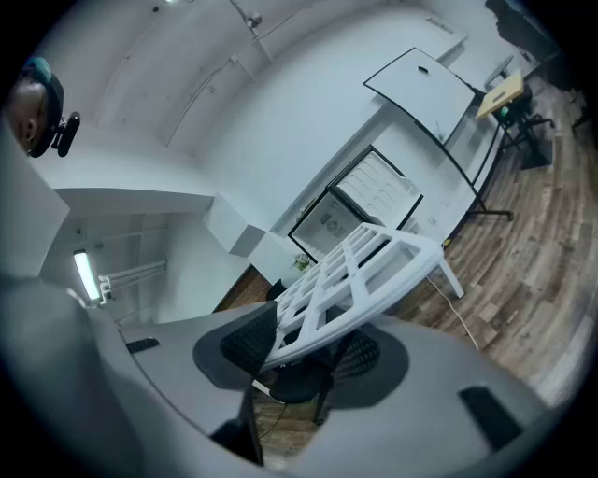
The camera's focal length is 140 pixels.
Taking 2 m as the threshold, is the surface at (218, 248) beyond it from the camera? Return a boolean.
false
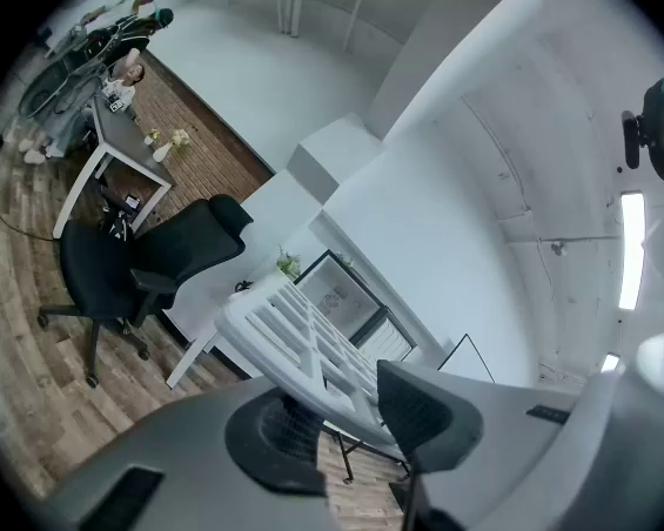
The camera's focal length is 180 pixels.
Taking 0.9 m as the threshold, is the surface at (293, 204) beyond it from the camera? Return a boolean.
true
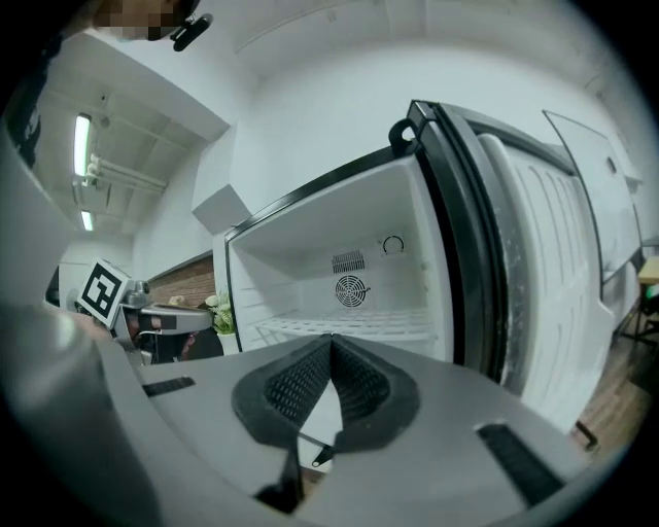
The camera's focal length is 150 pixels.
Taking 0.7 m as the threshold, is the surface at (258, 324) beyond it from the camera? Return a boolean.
false
